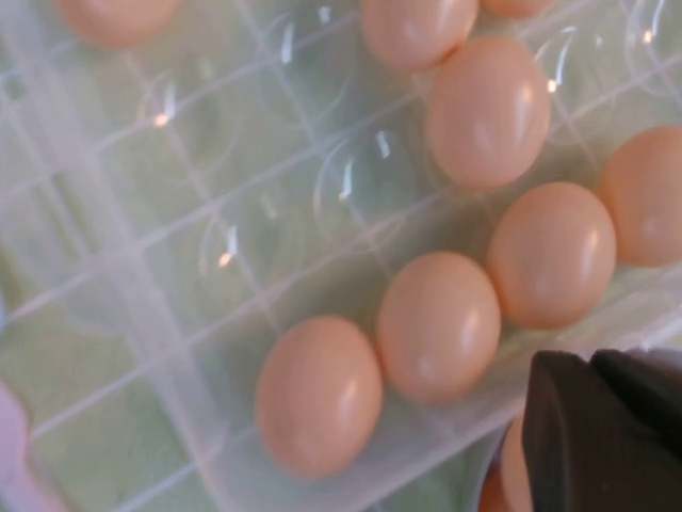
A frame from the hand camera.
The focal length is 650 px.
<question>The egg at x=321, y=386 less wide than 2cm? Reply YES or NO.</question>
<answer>NO</answer>
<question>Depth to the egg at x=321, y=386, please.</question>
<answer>20.5cm</answer>
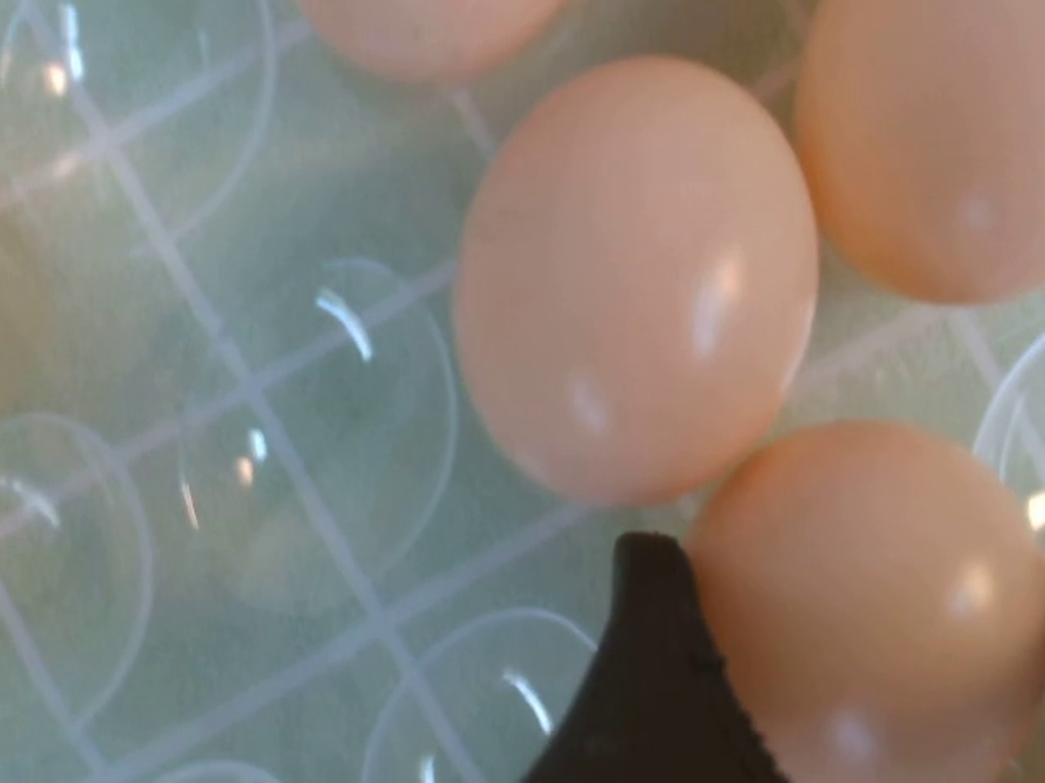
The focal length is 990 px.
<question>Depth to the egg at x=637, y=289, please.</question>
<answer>10.4cm</answer>
